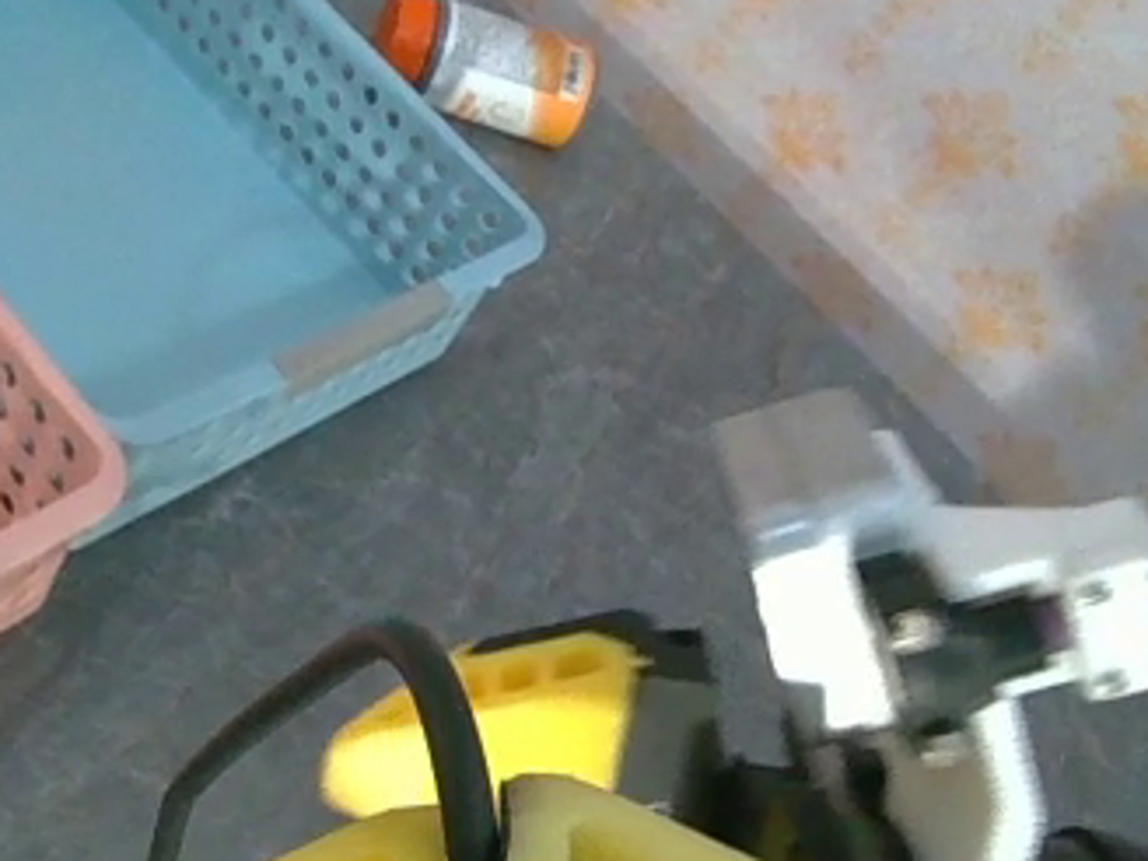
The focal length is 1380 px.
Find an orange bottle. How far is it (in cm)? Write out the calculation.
Position in the image: (481, 57)
Edge pixels: (376, 32), (588, 104)
Size in pixels = √((588 − 376)² + (104 − 32)²) = 224 px
Physical size ≈ 11.0 cm
Distance = focal length × physical size / size in pixels = 1380 × 11.0 / 224 = 67.8 cm
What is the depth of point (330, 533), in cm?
50.5
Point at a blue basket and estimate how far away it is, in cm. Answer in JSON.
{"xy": [327, 85], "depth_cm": 57.5}
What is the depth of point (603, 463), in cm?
58.5
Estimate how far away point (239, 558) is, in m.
0.482
